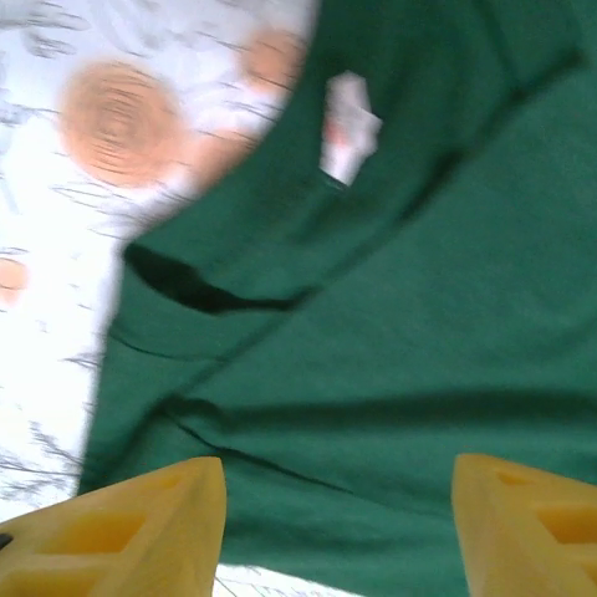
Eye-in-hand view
* **the small white neck label long side:** 4 cm.
* **the small white neck label grasp width:** 2 cm.
